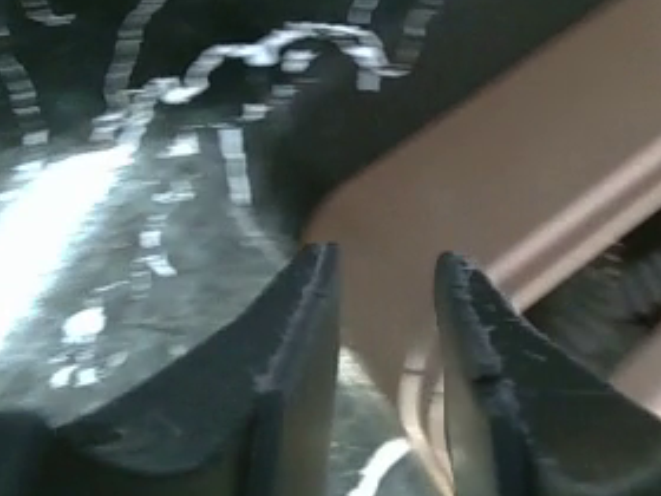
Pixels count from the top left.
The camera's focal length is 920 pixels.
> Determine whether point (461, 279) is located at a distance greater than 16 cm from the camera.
no
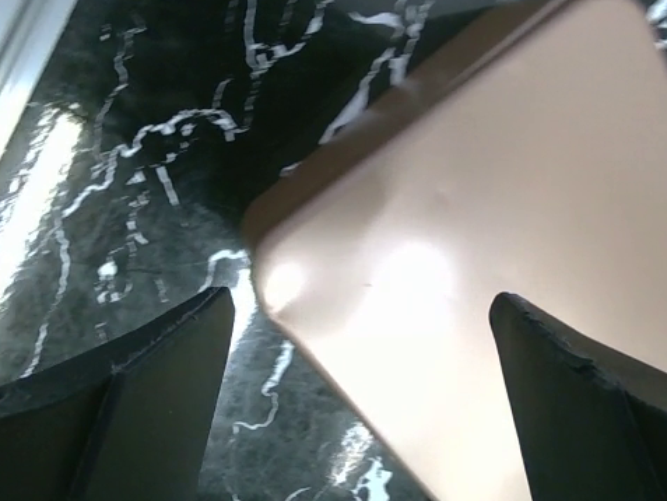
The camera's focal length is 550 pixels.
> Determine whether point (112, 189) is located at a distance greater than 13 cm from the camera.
yes
